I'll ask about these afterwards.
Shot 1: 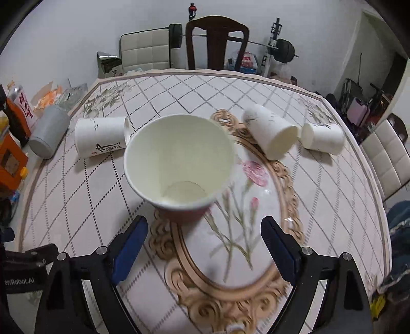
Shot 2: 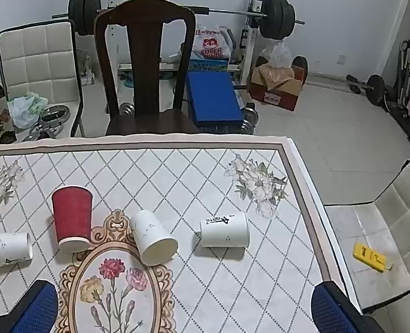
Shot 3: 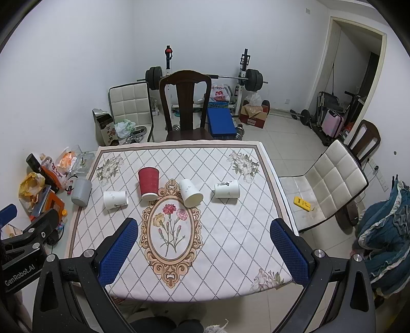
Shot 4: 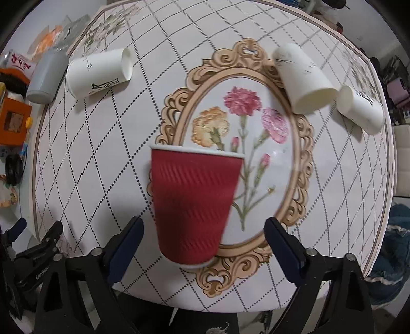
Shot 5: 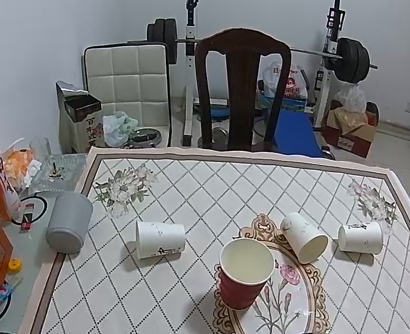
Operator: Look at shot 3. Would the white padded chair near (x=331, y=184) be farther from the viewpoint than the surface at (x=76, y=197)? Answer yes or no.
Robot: yes
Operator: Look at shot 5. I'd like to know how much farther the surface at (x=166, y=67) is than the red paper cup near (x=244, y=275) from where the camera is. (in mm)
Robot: Depth difference is 1051 mm.
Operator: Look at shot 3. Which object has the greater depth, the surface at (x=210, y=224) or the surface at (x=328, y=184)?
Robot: The surface at (x=328, y=184) is the farther one.
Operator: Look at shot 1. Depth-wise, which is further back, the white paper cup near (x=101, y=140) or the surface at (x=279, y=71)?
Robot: The surface at (x=279, y=71) is farther.
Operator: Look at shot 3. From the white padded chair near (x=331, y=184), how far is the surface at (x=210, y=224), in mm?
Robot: 915 mm
